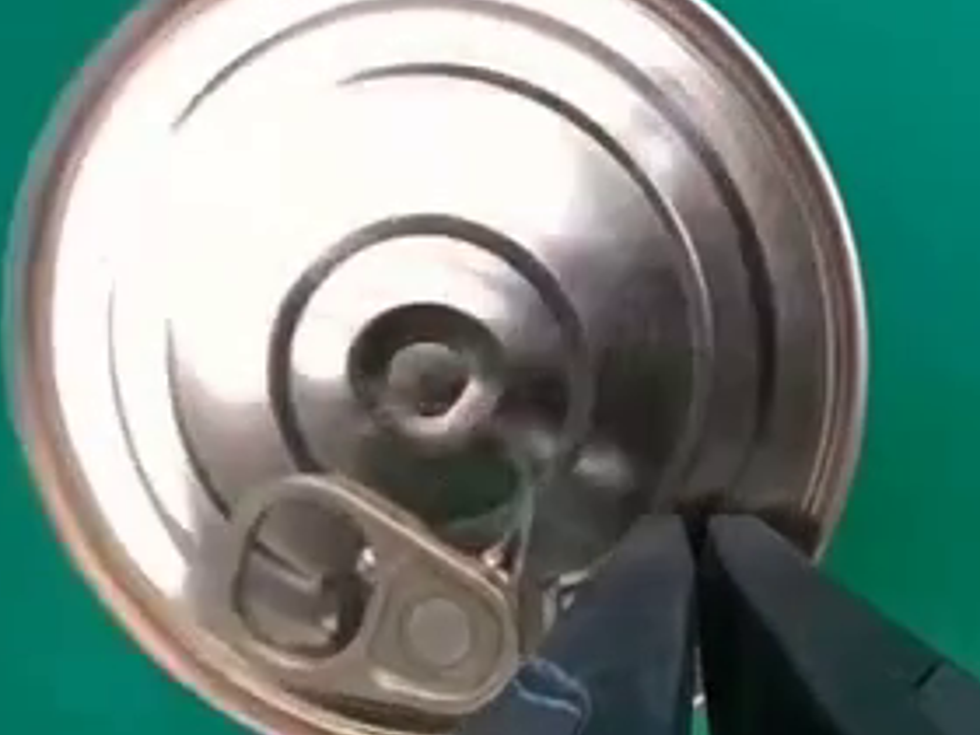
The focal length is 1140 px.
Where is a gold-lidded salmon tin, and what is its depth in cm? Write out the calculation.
Location: (442, 295)
Edge pixels: (42, 500), (786, 102)
Size in the image = sqrt((786 - 42)^2 + (500 - 102)^2) = 844 px
Actual size ≈ 8.9 cm
Distance = focal length * actual size / size in the image = 1140 * 8.9 / 844 = 12.0 cm
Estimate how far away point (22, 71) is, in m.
0.170
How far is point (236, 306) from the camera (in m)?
0.122
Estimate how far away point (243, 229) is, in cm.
12.1
